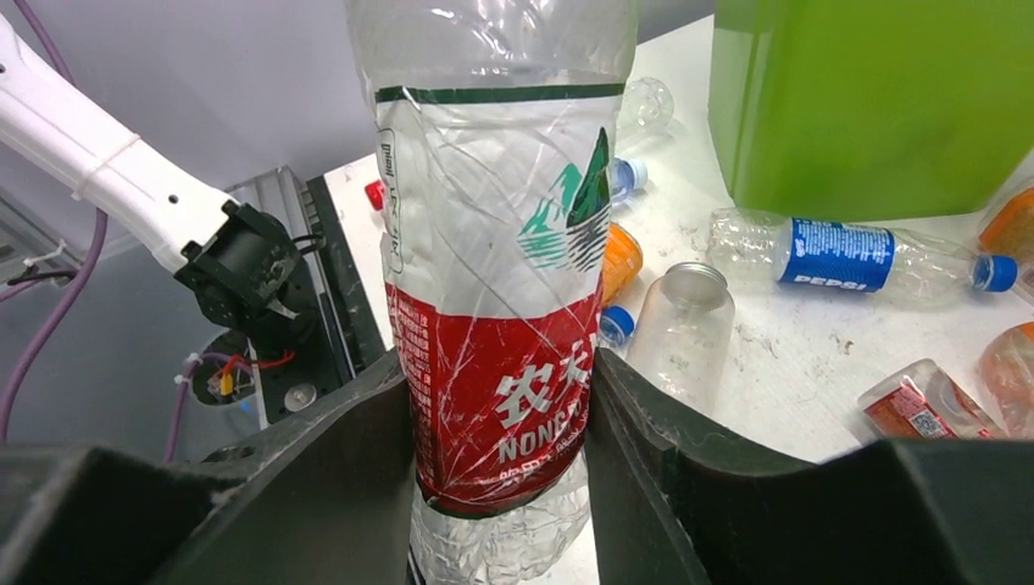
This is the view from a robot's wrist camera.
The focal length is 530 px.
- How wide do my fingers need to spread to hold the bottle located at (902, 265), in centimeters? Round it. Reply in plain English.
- About 5 centimeters across.
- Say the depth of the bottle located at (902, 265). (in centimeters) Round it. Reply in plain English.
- Close to 42 centimeters.
